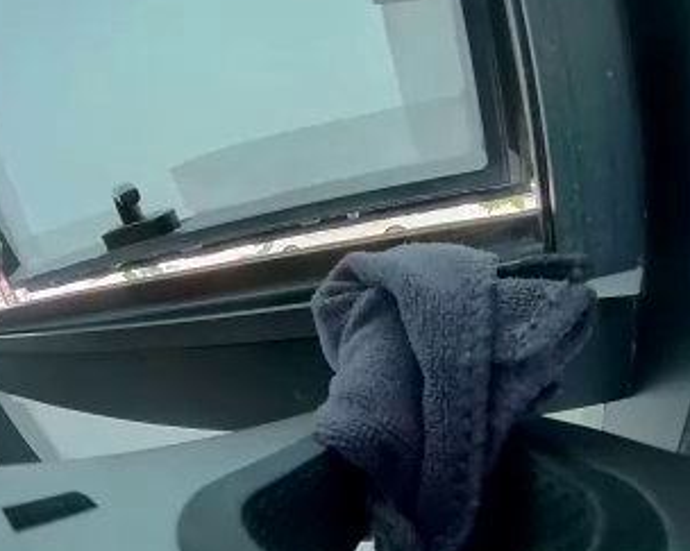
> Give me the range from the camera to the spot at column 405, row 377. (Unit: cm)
Close to 7.4 centimetres.
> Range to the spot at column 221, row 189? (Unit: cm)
Maybe 36.3 centimetres.
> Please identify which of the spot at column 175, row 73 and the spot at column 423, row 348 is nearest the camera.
The spot at column 423, row 348 is closer to the camera.
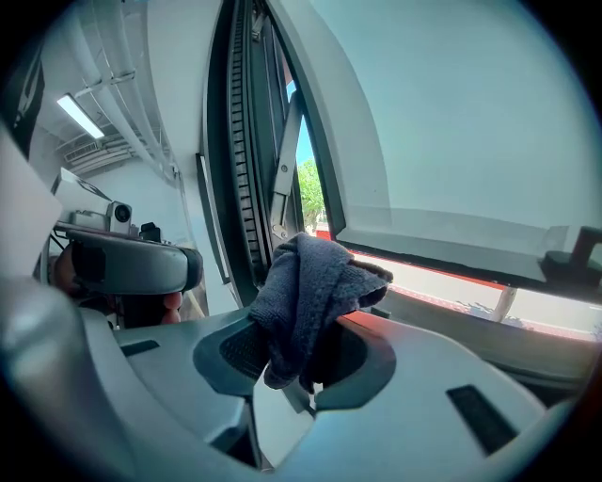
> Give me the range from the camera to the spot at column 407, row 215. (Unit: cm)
Close to 18.7 centimetres.
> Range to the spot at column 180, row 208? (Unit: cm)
Maybe 271.1 centimetres.
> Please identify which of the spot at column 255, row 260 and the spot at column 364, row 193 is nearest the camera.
The spot at column 255, row 260 is closer to the camera.
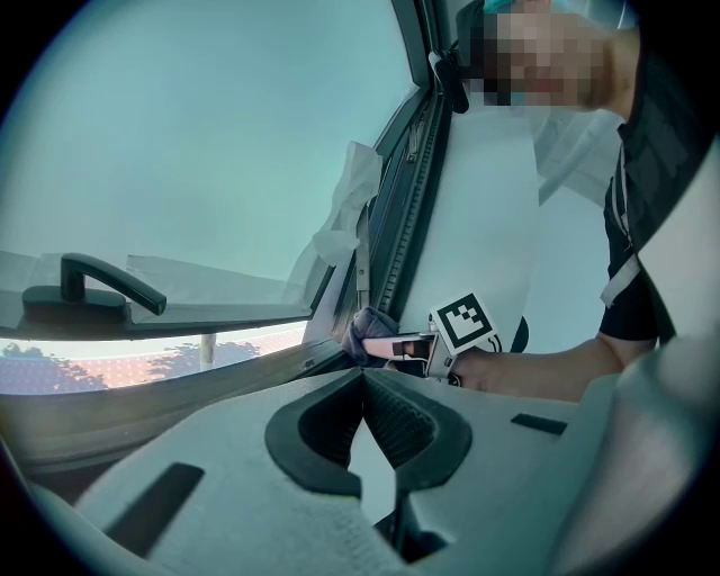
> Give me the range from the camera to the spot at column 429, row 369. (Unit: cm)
Close to 19.0 centimetres.
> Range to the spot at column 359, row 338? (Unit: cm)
Maybe 27.7 centimetres.
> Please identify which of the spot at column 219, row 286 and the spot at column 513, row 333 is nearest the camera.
The spot at column 219, row 286 is closer to the camera.
